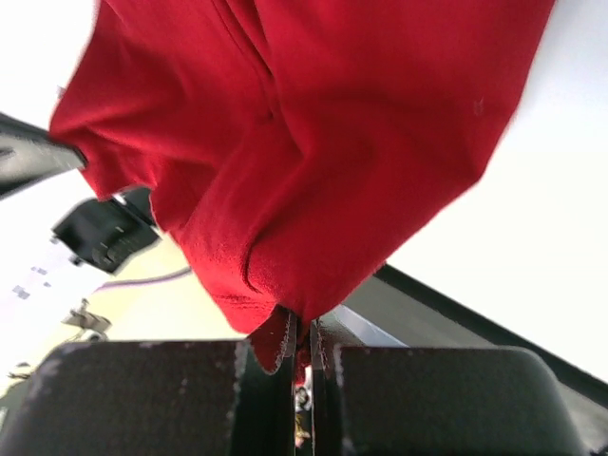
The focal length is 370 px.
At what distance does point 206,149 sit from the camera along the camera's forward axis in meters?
0.201

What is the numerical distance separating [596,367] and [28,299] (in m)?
0.533

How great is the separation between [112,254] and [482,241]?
0.401 metres

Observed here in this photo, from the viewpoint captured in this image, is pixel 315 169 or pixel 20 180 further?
pixel 20 180

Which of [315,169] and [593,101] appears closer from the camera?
[593,101]

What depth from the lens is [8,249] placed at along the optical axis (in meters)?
0.642

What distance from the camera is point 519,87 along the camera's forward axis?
4.89 inches

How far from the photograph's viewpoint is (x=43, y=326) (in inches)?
16.33

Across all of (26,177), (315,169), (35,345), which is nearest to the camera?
(315,169)

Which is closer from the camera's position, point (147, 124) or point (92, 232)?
point (147, 124)

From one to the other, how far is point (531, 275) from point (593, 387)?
12.4 cm

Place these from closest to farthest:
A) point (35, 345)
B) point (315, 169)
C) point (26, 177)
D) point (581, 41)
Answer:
point (581, 41), point (315, 169), point (26, 177), point (35, 345)

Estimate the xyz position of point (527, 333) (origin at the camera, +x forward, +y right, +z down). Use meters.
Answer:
(0.262, 0.164, 0.078)

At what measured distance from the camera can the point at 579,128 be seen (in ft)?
0.401

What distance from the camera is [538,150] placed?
0.140 m

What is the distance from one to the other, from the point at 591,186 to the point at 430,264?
14.7 cm

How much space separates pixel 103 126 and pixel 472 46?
0.201 m

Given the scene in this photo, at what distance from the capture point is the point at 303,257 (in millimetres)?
143

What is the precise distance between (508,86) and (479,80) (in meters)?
0.010

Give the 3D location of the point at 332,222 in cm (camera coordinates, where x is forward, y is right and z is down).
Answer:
(15.0, 1.1, -0.2)

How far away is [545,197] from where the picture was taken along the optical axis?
0.510 feet

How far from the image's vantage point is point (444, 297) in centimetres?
30.4

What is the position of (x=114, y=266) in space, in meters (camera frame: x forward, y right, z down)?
(0.445, -0.232, 0.048)
